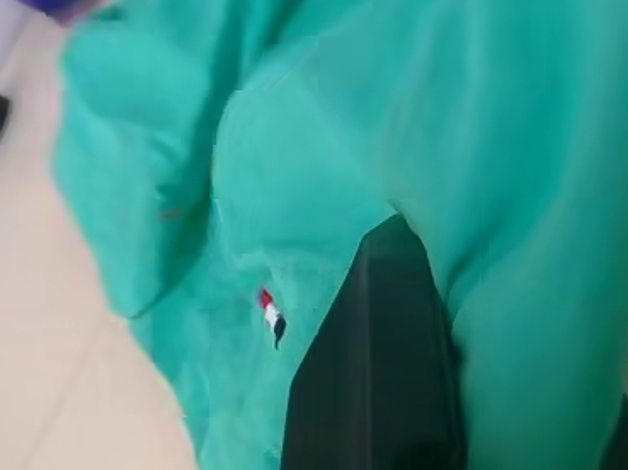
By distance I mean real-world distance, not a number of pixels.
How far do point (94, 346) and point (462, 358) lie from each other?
0.256m

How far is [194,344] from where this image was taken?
0.224m

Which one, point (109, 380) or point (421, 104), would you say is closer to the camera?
point (421, 104)

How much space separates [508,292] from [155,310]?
8.20 inches

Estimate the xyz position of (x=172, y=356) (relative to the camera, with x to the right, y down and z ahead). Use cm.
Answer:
(-4.9, 4.2, 24.4)

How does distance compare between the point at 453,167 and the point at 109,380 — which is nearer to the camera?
the point at 453,167

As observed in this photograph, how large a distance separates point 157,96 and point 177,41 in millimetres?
21

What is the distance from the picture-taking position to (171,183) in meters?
0.239

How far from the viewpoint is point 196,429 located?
20.3 cm

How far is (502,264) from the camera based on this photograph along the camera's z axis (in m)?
0.066

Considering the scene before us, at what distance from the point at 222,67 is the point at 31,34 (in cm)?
41.9

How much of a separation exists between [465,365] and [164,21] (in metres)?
0.202

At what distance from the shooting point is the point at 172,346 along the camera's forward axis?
24.6 cm

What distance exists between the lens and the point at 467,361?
0.208 feet

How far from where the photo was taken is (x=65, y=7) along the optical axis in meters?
0.488

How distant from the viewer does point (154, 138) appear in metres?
0.238

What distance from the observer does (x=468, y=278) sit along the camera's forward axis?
6.8 centimetres

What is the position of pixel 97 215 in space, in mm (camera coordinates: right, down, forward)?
(-86, -8, 279)

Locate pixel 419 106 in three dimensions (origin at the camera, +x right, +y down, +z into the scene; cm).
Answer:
(1.3, -1.6, 8.1)
